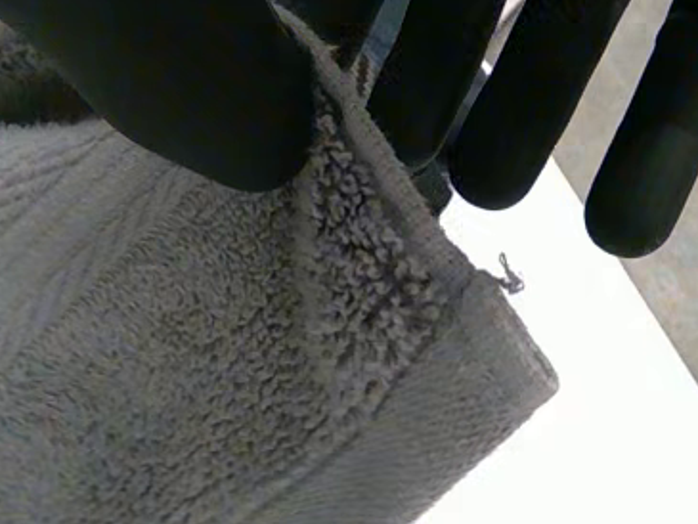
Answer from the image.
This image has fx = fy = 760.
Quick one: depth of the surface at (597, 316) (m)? Approx. 0.664 m
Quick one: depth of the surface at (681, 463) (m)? Approx. 0.594 m
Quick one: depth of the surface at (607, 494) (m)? Approx. 0.503 m
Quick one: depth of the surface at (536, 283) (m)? Approx. 0.641 m
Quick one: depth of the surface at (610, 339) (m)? Approx. 0.652 m
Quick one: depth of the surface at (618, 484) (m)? Approx. 0.518 m
